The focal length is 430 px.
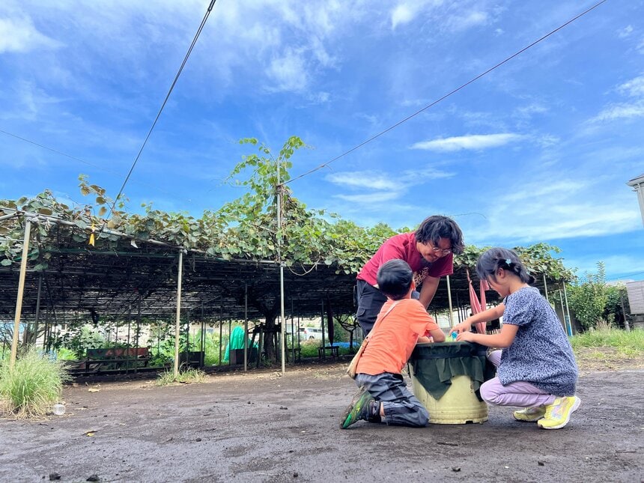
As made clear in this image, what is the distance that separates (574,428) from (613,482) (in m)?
1.00

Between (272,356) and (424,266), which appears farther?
(272,356)

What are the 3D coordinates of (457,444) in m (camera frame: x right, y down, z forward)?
(0.63, 0.95, 2.01)

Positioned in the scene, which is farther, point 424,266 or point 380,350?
point 424,266

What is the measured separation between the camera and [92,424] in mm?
3232

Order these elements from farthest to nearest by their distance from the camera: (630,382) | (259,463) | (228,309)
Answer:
(228,309)
(630,382)
(259,463)

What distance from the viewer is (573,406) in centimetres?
233

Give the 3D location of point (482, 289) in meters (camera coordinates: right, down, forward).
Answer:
(1.11, 0.33, 2.99)

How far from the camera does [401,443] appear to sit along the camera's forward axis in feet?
6.72

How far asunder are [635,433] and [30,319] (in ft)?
52.6

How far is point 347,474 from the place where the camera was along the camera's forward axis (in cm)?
164

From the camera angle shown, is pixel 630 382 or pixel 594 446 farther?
pixel 630 382

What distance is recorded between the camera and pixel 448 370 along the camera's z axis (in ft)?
8.25

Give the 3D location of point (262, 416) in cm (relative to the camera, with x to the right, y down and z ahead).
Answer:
(-45, 132, 325)

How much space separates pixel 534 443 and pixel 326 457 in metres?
0.96

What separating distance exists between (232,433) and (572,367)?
1946 millimetres

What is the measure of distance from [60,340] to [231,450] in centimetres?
1384

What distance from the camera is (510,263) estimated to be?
246cm

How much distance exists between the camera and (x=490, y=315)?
261 centimetres

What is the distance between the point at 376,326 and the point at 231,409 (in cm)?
185

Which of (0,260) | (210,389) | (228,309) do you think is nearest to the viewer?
(210,389)

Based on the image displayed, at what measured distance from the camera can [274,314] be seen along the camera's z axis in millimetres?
12953

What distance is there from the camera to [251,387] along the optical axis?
6070 mm
